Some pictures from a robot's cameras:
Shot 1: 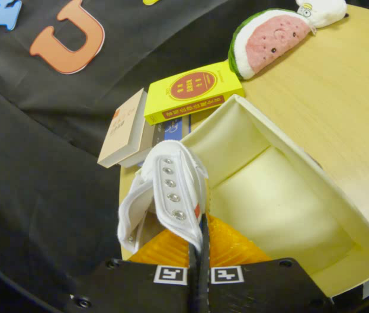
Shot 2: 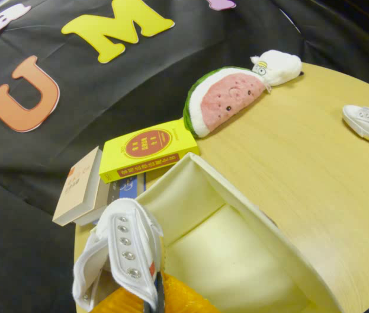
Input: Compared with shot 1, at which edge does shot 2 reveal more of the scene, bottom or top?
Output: top
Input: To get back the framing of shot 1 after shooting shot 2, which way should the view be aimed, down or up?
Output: down
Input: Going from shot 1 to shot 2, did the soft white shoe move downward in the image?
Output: yes
